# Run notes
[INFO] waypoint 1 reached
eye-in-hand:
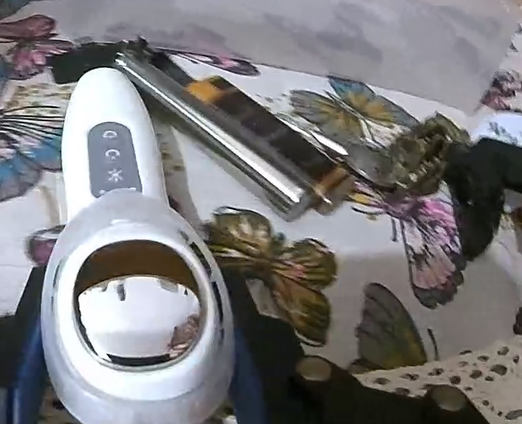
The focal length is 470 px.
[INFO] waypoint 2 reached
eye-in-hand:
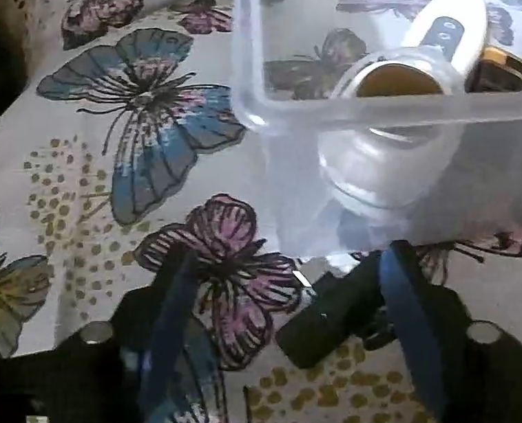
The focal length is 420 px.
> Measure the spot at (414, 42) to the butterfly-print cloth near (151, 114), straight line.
~10.9 centimeters
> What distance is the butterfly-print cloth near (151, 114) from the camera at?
~16.0 centimeters
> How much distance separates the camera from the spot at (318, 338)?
~11.9 centimeters
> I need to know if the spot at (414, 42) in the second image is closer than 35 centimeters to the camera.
Yes
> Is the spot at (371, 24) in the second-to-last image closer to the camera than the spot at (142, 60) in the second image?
No
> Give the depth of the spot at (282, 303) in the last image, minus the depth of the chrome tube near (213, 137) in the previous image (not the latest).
-4.8 centimeters
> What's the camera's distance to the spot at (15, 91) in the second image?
~17.6 centimeters
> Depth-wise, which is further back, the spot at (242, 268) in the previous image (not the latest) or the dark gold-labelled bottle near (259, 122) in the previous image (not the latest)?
The dark gold-labelled bottle near (259, 122) in the previous image (not the latest)
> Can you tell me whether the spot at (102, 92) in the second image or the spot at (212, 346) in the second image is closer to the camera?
The spot at (212, 346) in the second image
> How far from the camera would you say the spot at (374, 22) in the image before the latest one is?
~22.4 centimeters
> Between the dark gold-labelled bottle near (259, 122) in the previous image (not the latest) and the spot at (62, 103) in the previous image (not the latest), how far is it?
~8.2 centimeters
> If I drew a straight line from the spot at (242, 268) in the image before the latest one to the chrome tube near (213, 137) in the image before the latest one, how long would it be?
~5.5 centimeters
